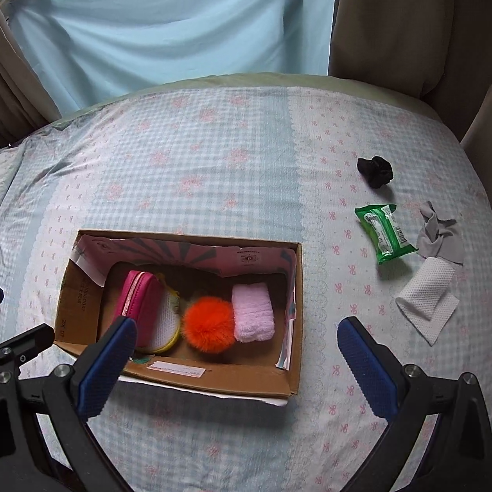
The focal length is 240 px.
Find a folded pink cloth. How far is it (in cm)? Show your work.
Position in the image: (254, 312)
Opposite edges: (250, 283), (255, 341)
Apparent span = √((255 - 250)² + (341 - 283)²) = 58 px
Actual span ≈ 7.6 cm
Distance = focal length × actual span / apparent span = 240 × 7.6 / 58 = 31.4 cm
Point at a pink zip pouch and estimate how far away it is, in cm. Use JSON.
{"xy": [137, 302], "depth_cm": 27.0}
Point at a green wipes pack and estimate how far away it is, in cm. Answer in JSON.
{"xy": [385, 234], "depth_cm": 30.7}
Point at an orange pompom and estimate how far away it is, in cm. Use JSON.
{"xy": [207, 322], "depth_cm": 28.3}
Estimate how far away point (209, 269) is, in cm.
33.9
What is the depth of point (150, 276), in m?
0.291
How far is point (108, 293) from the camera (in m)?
0.358
